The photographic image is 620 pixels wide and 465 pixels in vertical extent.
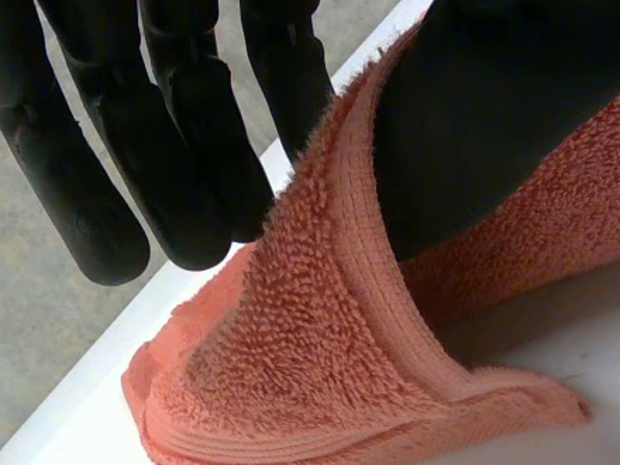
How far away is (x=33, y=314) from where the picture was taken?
621 millimetres

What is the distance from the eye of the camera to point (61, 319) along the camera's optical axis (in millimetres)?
634

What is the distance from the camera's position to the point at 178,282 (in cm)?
56.7

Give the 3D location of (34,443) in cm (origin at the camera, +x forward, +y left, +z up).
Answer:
(53.2, 28.4, -21.8)

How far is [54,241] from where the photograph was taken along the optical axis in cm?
62.5

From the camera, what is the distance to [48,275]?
62.5 centimetres

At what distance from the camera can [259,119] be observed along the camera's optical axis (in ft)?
2.355

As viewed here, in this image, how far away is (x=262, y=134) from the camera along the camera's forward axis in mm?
720

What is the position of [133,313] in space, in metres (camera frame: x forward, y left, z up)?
(0.614, 0.202, -0.093)

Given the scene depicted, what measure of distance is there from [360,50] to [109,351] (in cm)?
48.9

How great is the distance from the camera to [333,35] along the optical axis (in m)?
0.750

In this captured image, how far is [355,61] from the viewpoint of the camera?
71.5 centimetres

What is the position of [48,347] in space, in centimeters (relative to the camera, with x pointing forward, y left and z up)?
(63.0, 31.4, -13.8)
